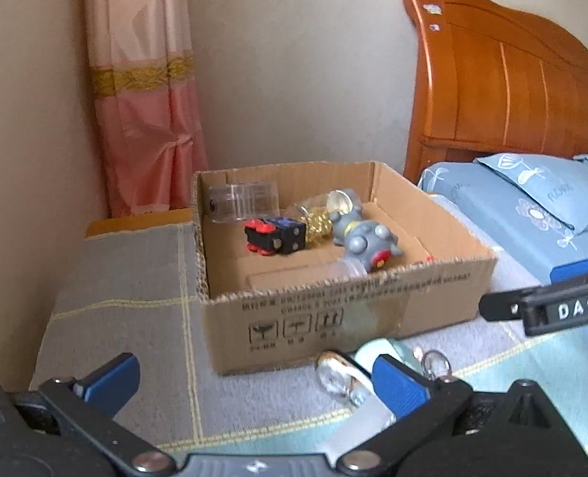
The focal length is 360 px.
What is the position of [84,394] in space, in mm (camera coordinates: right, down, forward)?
(-59, 44, 81)

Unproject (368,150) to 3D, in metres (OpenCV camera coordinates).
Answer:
(0.262, -0.305, 1.198)

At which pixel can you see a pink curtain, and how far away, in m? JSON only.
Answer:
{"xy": [150, 108], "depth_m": 0.638}

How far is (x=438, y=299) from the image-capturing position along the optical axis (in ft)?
0.893

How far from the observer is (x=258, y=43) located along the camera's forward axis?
0.930m

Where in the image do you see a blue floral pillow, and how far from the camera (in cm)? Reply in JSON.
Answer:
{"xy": [538, 199], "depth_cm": 84.5}

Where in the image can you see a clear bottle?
[349,266]

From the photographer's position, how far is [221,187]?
0.365 meters

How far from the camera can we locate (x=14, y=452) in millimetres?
43

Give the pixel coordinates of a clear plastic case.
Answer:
(244, 202)

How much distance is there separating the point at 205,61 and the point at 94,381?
101.1 centimetres

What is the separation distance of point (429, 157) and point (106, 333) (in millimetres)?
1032

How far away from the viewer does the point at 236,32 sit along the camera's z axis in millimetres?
897

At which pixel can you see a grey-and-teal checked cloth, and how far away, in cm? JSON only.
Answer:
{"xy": [126, 295], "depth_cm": 31.5}

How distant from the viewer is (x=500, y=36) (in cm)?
96.1

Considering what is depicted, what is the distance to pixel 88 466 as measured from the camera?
47 mm

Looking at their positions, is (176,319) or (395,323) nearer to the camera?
(395,323)

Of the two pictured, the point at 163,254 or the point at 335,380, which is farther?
the point at 163,254

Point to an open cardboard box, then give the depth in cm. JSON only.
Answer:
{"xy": [337, 319], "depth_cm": 24.9}

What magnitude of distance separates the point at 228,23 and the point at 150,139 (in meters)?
0.468

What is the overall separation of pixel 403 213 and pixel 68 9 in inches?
26.15

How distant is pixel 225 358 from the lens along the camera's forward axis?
0.779 feet

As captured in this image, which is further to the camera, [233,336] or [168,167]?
[168,167]
